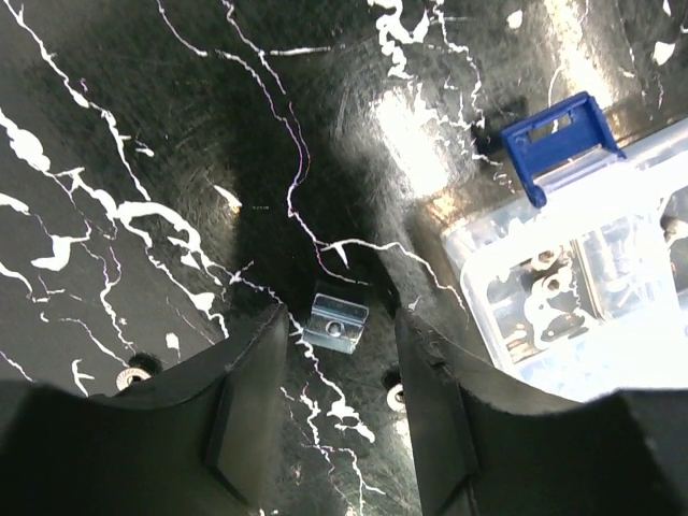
Input: Which is closer to where the photo was taken from, the spot at pixel column 314, row 477 or the spot at pixel column 63, row 275?
Output: spot at pixel column 63, row 275
Input: For this image, determine the depth of the spot at pixel column 434, row 430. In inches, please.
Output: 3.5
Input: how far behind the spot at pixel column 71, row 117, depth-wise, is the spot at pixel column 512, row 330, in inches?
Output: 1.4
